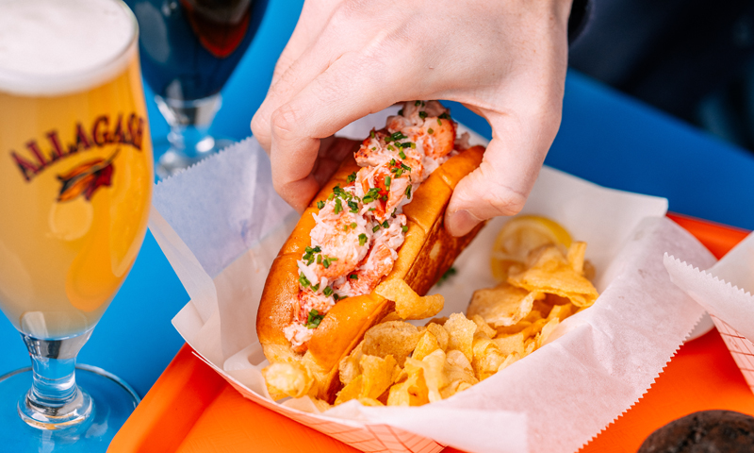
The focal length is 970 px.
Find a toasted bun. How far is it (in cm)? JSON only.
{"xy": [369, 307], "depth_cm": 39.9}
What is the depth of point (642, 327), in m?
0.413
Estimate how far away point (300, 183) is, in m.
0.426
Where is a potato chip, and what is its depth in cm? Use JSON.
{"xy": [555, 277], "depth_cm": 43.7}
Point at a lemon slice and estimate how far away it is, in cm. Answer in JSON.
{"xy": [524, 242], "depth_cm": 49.5}
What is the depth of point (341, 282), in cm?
41.0
